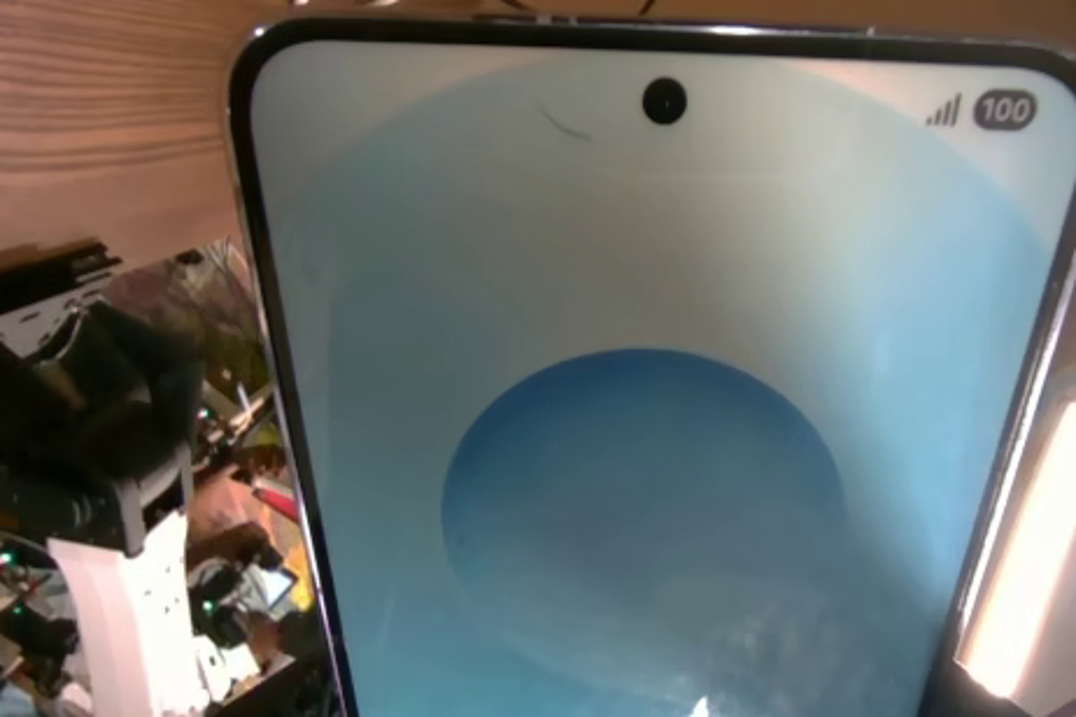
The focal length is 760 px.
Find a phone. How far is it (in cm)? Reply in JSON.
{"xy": [667, 257], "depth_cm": 6.5}
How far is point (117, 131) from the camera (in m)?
0.43
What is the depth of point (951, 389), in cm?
7.0
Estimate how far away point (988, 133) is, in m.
0.06
